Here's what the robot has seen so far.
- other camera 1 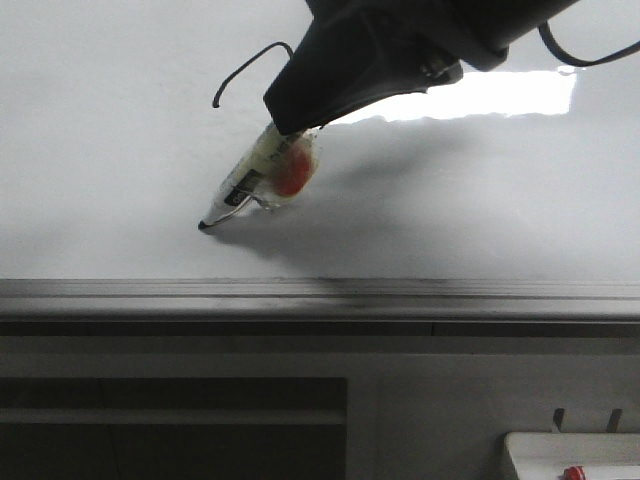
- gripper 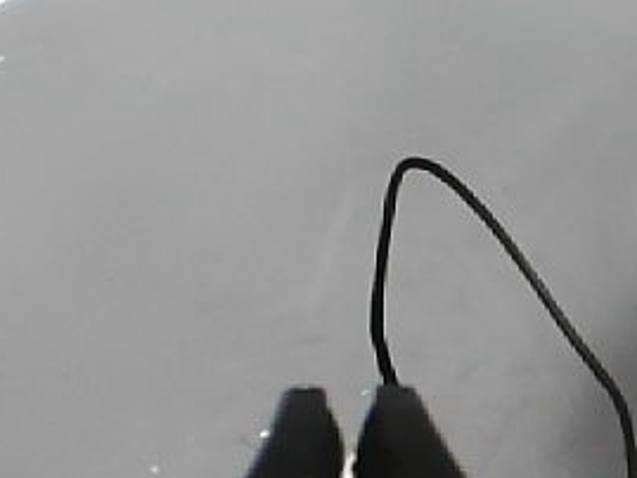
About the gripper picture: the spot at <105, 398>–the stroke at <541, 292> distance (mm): 103
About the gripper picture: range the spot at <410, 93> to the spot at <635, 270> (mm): 70
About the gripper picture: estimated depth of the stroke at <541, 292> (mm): 274
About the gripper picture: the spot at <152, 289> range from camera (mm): 249
